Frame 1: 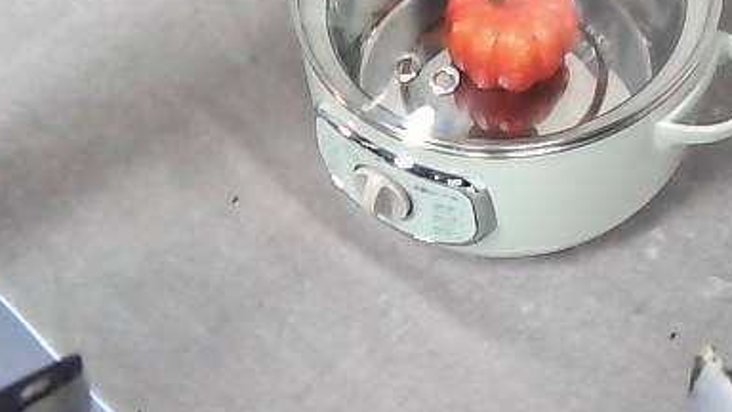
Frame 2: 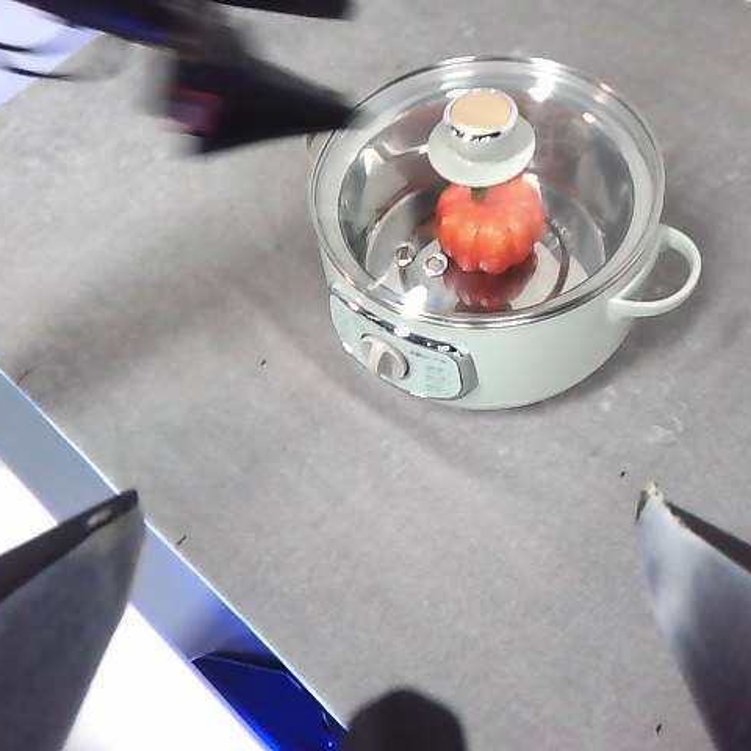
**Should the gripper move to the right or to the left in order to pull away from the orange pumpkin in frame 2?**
Left

